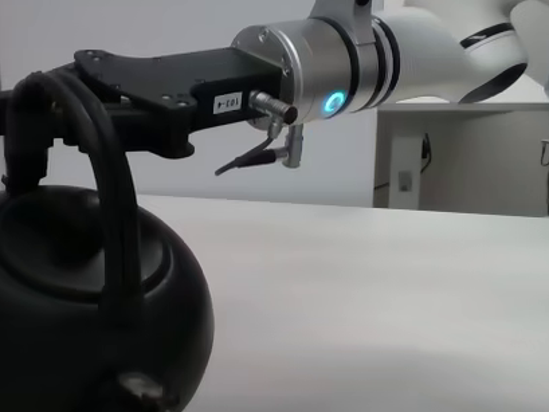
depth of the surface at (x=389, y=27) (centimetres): 42
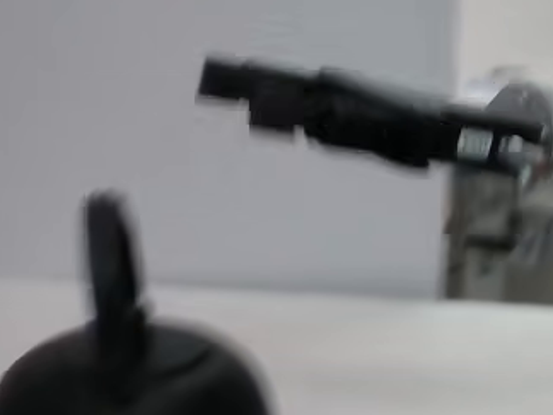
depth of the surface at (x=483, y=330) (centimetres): 75
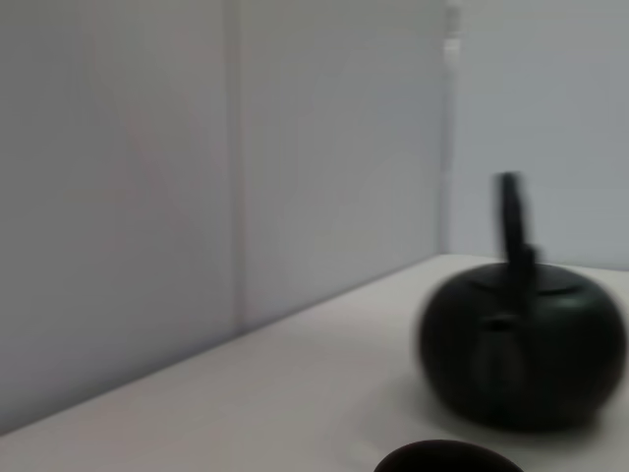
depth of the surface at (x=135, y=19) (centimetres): 45
